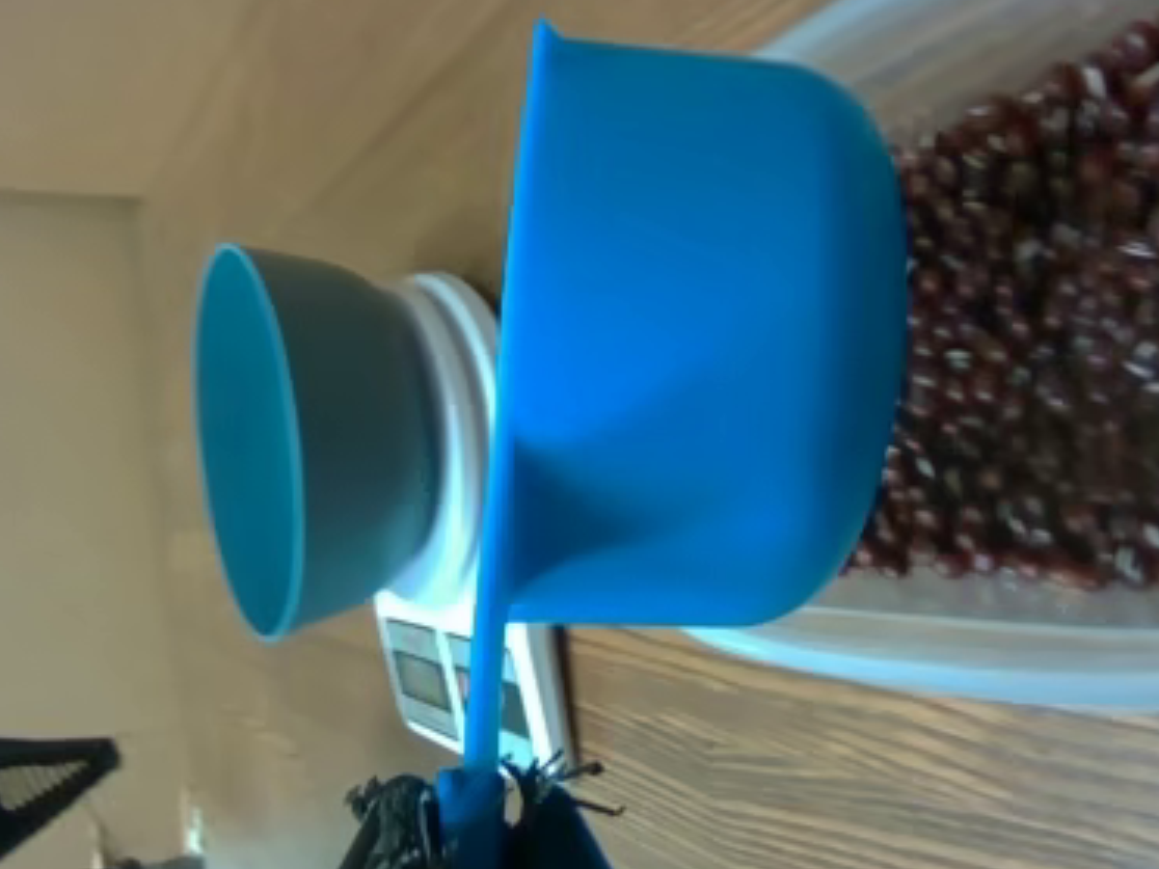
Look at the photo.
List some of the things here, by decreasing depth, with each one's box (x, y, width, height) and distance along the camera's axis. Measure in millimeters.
- white digital kitchen scale: [374, 274, 196, 492], 478 mm
- teal cup: [193, 246, 246, 396], 358 mm

